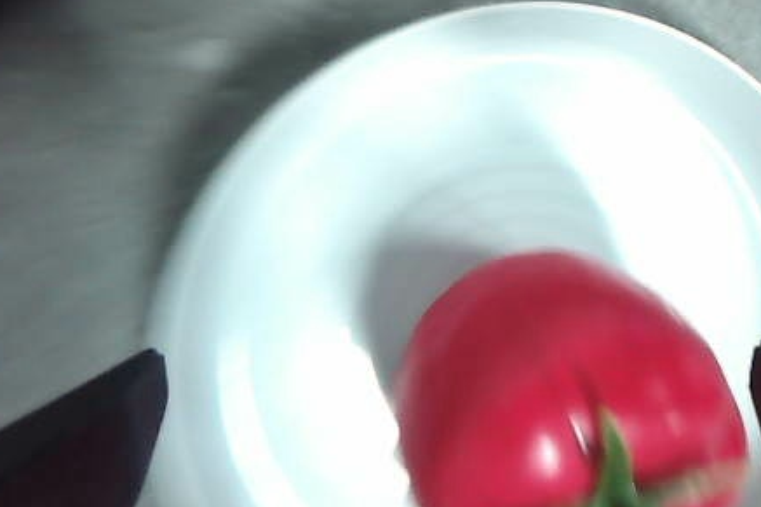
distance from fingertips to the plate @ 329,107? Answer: 8.8 centimetres
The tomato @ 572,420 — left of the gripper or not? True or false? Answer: false
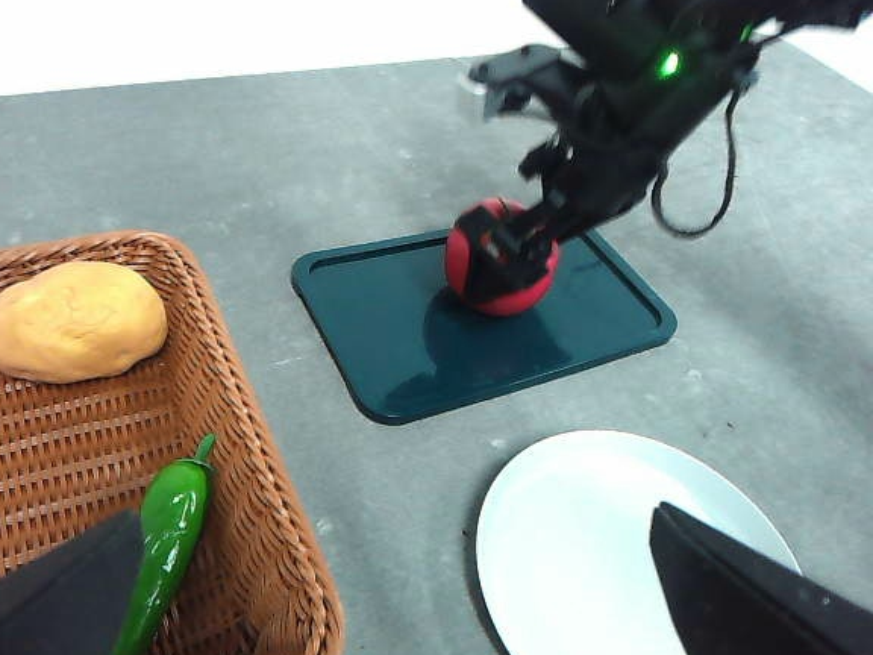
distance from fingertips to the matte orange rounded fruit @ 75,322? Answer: 30.2 centimetres
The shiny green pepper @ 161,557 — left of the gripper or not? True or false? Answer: true
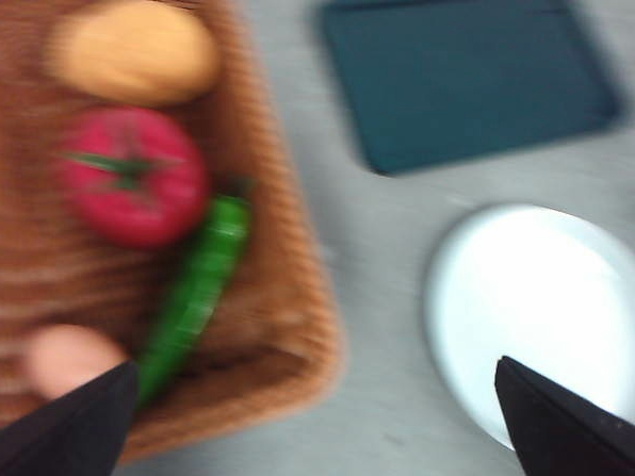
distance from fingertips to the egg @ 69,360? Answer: 19.9 centimetres
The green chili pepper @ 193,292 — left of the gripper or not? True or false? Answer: true
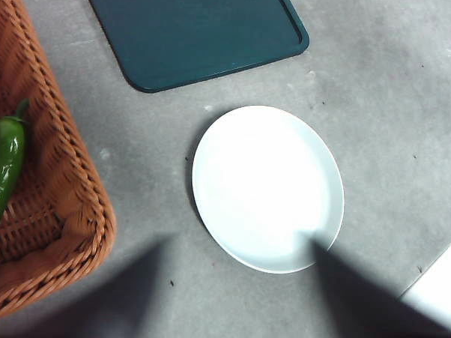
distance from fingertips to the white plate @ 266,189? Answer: 26.3 centimetres
